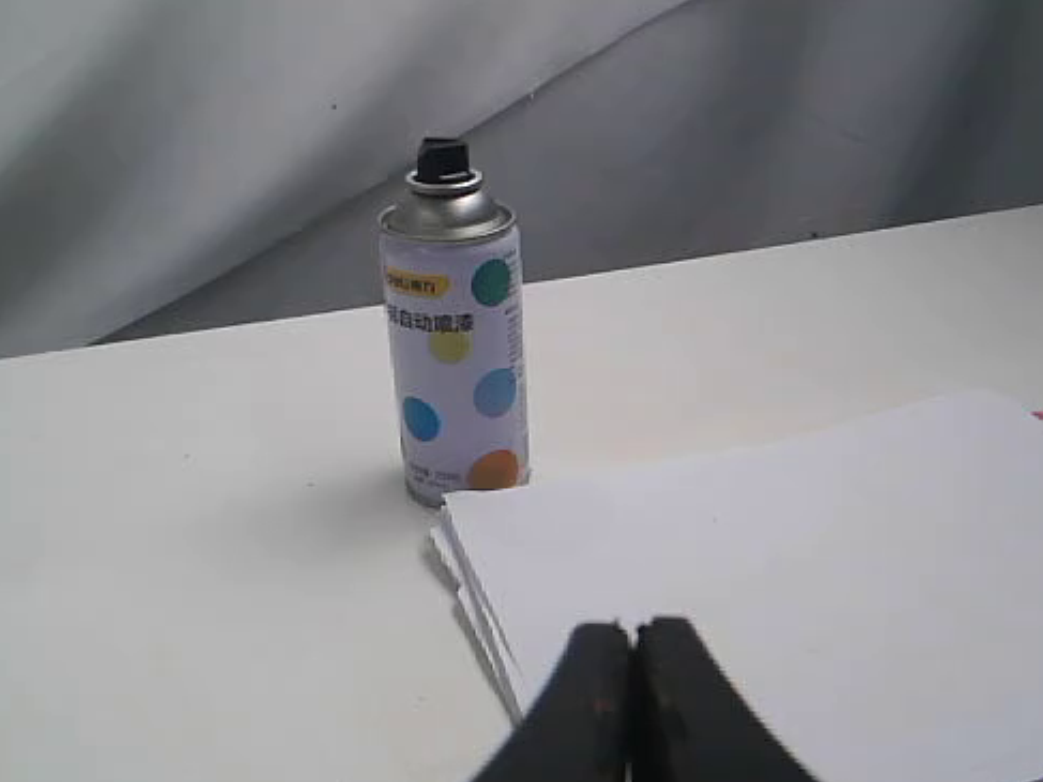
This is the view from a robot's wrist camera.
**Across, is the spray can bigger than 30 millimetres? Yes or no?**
yes

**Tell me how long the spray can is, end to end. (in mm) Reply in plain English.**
I'd say 154 millimetres.

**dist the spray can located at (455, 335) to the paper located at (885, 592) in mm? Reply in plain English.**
207 millimetres or so.

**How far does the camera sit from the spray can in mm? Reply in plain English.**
445 millimetres or so.

